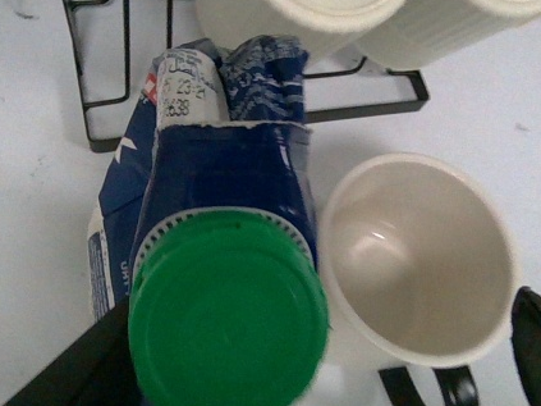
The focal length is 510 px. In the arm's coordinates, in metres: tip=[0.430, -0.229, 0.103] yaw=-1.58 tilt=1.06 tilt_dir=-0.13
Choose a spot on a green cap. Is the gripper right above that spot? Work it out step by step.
Green cap: at (227, 349)
Where the gripper would land: (208, 400)
Offset right in the picture ≈ -0.021 m (measured in the arm's xy plane; from this camera angle, the point appears right of the landing spot)
Offset up in the picture ≈ -0.017 m (measured in the arm's xy plane; from this camera angle, the point appears above the landing spot)
Picture right, in the arm's axes = (cos(yaw), sin(yaw)) = (cos(-1.58), sin(-1.58)) = (-0.009, -1.000)
Picture up, in the arm's axes = (-sin(yaw), cos(yaw)) = (1.000, -0.009)
Move = offset right × picture right + offset up × picture up = -0.021 × (-0.009, -1.000) + (-0.017) × (1.000, -0.009) = (-0.017, 0.021) m
New position = tip + move = (0.430, -0.229) + (-0.017, 0.021) = (0.413, -0.208) m
Length of the move = √((-0.017)² + 0.021²) = 0.027 m
Lined up (within 0.02 m)? 0.027 ≥ 0.02, so no
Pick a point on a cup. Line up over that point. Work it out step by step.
Cup: at (418, 259)
Where the gripper would land: (208, 400)
Offset right in the picture ≈ 0.114 m
Offset up in the picture ≈ 0.079 m
Picture right, in the arm's axes = (cos(yaw), sin(yaw)) = (cos(-1.58), sin(-1.58)) = (-0.009, -1.000)
Picture up, in the arm's axes = (-sin(yaw), cos(yaw)) = (1.000, -0.009)
Move = offset right × picture right + offset up × picture up = 0.114 × (-0.009, -1.000) + 0.079 × (1.000, -0.009) = (0.078, -0.115) m
New position = tip + move = (0.430, -0.229) + (0.078, -0.115) = (0.508, -0.344) m
Length of the move = √(0.078² + (-0.115)²) = 0.139 m
Lined up to begin with (within 0.02 m)? 0.139 ≥ 0.02, so no
